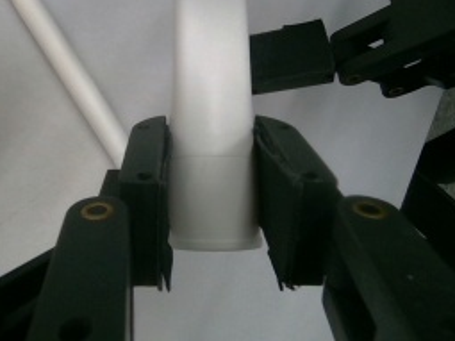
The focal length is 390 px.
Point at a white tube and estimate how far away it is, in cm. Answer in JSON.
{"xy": [211, 184], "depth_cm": 8.0}
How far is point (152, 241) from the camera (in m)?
0.073
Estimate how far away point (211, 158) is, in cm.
8.1
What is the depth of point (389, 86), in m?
0.150
